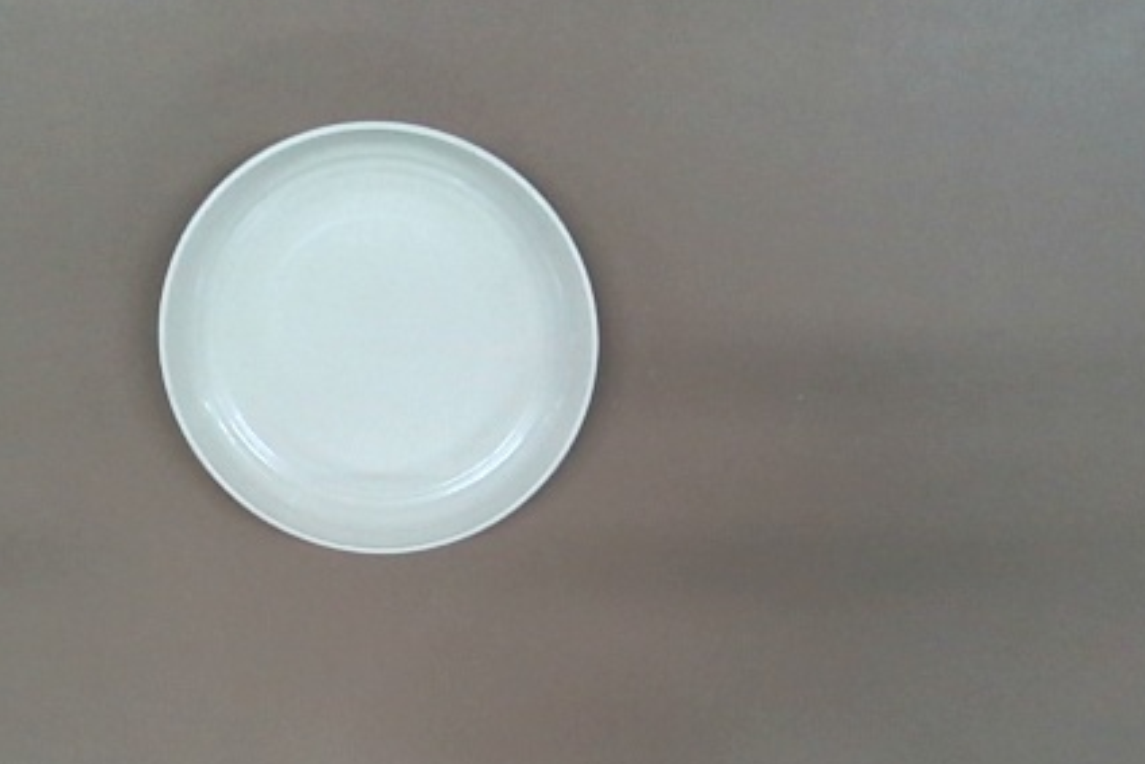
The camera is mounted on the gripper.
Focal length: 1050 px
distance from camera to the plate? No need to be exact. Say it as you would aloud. nineteen inches
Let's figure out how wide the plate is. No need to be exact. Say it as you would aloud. eight inches
